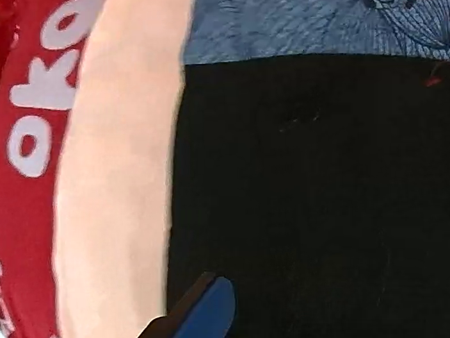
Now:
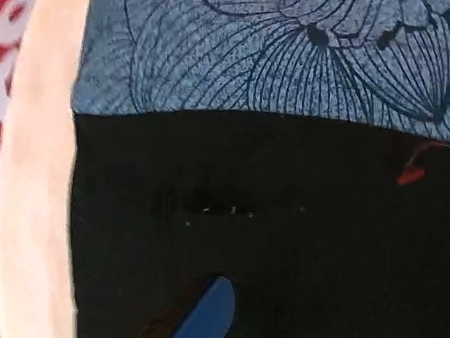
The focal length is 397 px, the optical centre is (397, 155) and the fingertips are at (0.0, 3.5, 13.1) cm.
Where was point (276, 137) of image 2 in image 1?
[342, 67]
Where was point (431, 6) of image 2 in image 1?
out of view
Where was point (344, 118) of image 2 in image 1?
[387, 52]
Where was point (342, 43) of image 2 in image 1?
[384, 6]
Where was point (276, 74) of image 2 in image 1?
[343, 27]
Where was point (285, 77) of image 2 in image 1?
[349, 29]
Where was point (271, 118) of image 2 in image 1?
[339, 55]
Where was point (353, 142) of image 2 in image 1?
[394, 65]
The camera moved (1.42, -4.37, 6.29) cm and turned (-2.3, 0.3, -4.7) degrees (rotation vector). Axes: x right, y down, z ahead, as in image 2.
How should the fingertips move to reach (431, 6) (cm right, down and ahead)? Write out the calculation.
Match in image 1: out of view, so can't triangulate
Depth by eye ≈ 15.8 cm
Right of the camera ≈ 1.4 cm
Down from the camera ≈ -6.2 cm
Offset = (right, down, depth) − fingertips = (1.4, -6.2, 15.8) − (0.0, 3.5, 13.1) = (1.4, -9.7, 2.7) cm
Between the fingers? no
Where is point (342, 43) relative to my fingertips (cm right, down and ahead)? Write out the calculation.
Match in image 1: (384, 6)
Lens distortion: too large to triangulate
Depth by eye ≈ 15.6 cm
Right of the camera = (x − centre x) × depth / focal length = (342 − 397) × 15.6 / 397 = -2.2 cm
Down from the camera = (y − centre y) × depth / focal length = (43 − 155) × 15.6 / 397 = -4.4 cm
Offset = (right, down, depth) − fingertips = (-2.2, -4.4, 15.6) − (0.0, 3.5, 13.1) = (-2.2, -7.9, 2.5) cm
Between the fingers? no
